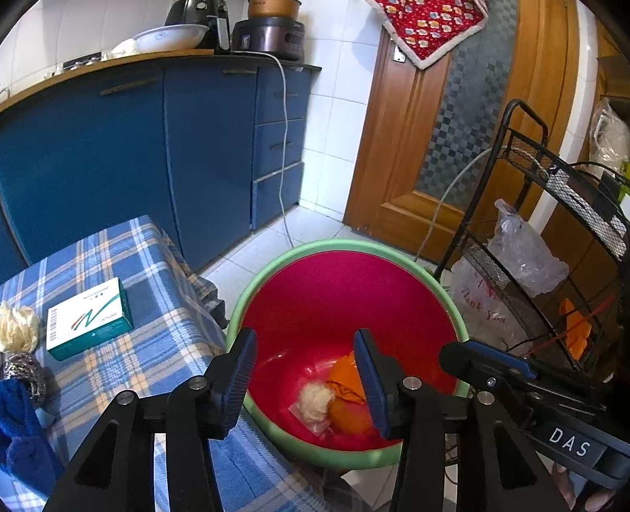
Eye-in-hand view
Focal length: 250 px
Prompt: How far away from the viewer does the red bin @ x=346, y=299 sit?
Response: 35.8 centimetres

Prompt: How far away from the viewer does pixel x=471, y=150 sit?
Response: 84.5 centimetres

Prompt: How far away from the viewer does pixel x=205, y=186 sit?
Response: 77.1 centimetres

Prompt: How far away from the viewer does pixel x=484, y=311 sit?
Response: 43.7 centimetres

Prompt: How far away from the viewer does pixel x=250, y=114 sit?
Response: 79.4 centimetres

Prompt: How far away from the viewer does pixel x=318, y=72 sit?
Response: 97.1 centimetres

